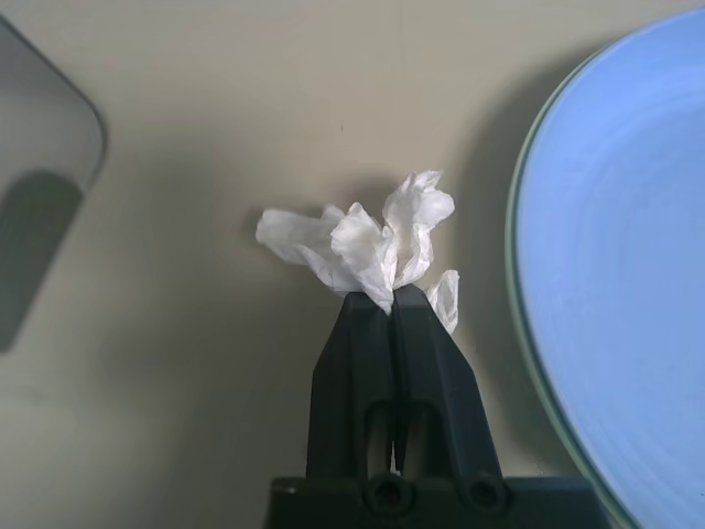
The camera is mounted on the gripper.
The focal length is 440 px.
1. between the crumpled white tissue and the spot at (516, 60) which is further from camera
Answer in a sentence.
Measured from the camera, the farther of the crumpled white tissue and the spot at (516, 60) is the spot at (516, 60).
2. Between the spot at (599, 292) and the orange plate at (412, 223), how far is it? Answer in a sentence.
I can't tell, because I don't see any orange plate.
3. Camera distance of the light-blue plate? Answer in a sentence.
The z-distance from the camera to the light-blue plate is 5.4 inches.
